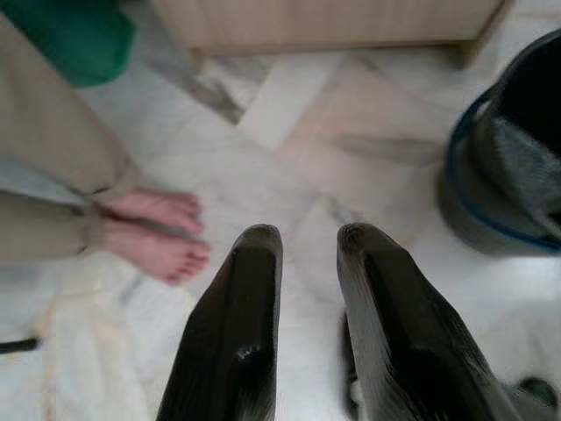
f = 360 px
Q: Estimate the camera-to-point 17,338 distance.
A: 729 mm
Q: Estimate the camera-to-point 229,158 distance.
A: 745 mm
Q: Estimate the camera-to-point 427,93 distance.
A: 771 mm
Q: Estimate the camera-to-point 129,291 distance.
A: 713 mm
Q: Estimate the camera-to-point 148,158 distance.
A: 788 mm
